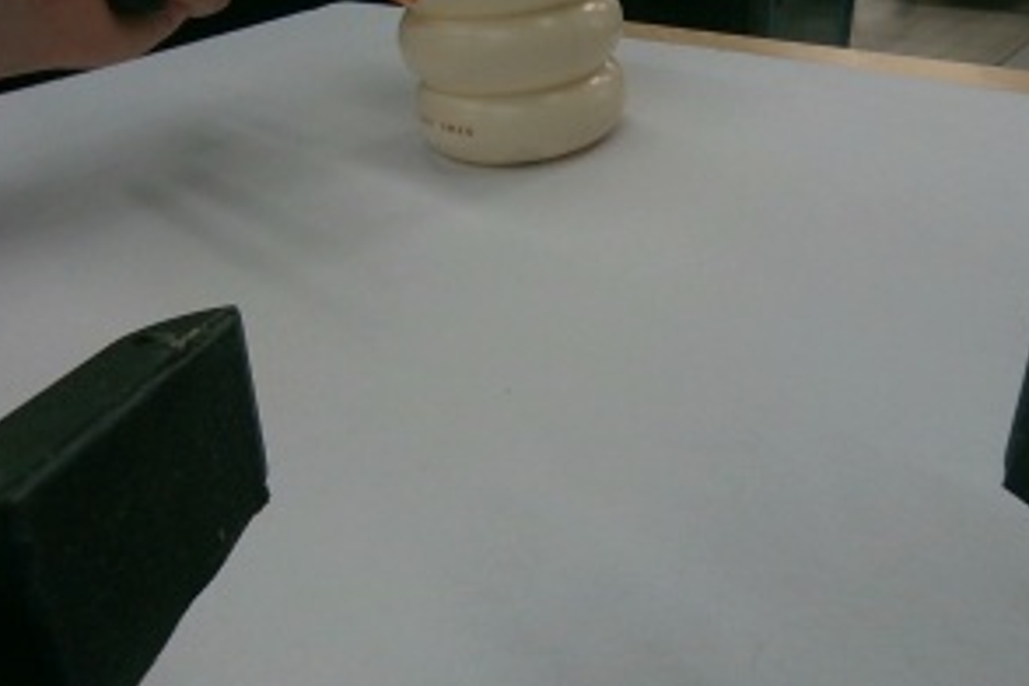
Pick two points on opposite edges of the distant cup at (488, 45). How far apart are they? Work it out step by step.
Physical size ≈ 9.4 cm
Endpoints: (400, 45), (617, 45)
Size in pixels = 617 - 400 = 217 px
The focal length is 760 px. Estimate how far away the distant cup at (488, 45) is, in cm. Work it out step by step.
Depth = focal length · physical size / size in pixels = 760 · 9.4 / 217 = 32.9 cm
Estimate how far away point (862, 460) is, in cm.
18.4
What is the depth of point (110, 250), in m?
0.317
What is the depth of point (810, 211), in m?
0.290
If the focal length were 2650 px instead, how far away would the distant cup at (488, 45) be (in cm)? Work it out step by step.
Depth = focal length · physical size / size in pixels = 2650 · 9.4 / 217 = 114.8 cm
